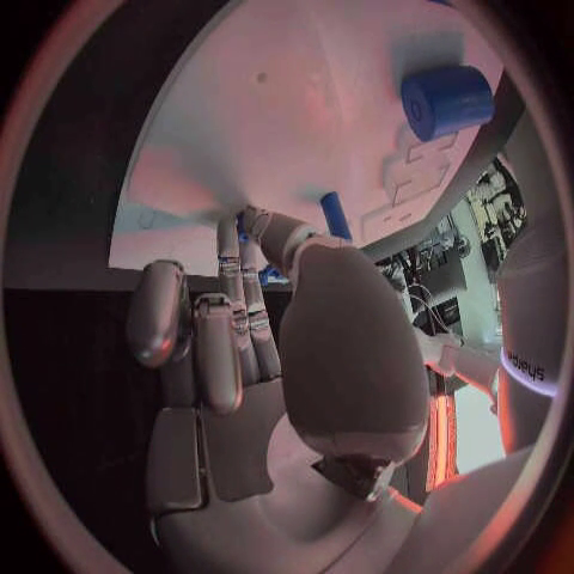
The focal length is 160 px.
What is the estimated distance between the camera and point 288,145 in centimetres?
8.1

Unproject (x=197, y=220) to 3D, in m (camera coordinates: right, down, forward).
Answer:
(-0.070, -0.043, 0.117)

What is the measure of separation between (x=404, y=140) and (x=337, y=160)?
60mm

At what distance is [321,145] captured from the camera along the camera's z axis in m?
0.086

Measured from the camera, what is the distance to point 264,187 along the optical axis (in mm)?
107

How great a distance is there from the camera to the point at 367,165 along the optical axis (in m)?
0.110

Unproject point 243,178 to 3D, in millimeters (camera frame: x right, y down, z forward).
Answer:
(-26, -56, 94)

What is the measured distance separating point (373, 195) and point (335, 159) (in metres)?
0.082

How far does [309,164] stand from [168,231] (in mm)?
123

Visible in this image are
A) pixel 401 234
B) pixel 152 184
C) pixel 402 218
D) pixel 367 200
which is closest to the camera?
pixel 152 184

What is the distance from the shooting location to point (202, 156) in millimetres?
70

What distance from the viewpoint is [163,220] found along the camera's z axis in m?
0.102

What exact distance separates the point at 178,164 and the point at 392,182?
17.1cm

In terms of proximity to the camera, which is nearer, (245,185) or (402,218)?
(245,185)

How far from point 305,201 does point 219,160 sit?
0.081 meters

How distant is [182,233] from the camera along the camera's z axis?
0.413 feet

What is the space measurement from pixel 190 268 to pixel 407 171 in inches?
10.10

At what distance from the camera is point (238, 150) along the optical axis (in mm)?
75

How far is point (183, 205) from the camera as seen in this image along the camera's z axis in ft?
0.316

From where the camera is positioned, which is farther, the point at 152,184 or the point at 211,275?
the point at 211,275

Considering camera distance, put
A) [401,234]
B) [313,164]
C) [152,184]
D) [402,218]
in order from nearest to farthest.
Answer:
[152,184], [313,164], [402,218], [401,234]

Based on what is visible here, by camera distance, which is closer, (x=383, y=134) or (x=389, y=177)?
(x=383, y=134)

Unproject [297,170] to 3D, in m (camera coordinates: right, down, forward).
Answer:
(0.010, -0.065, 0.101)
